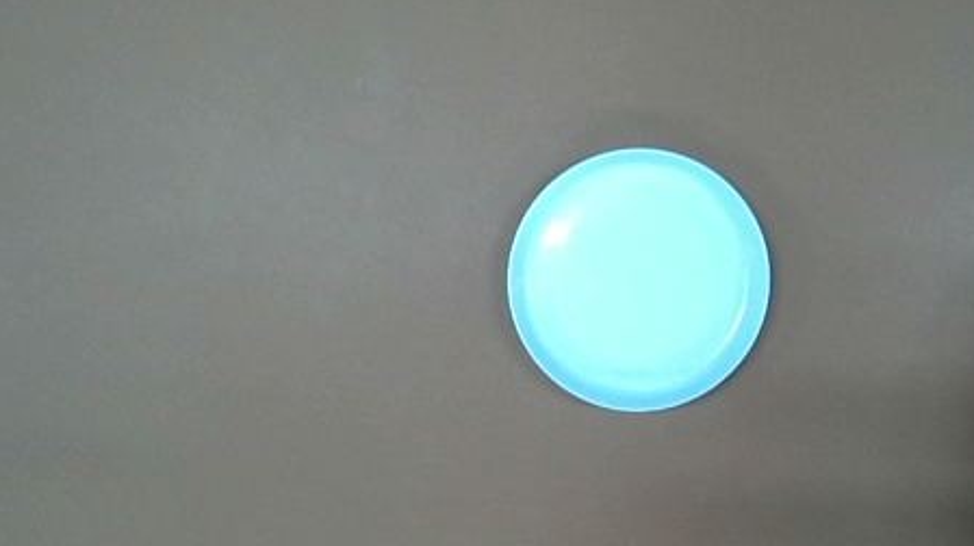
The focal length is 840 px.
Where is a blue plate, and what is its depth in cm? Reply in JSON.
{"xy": [641, 282], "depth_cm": 60.8}
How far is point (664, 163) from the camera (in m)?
0.592
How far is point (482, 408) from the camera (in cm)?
63.2
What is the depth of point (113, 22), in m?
0.608
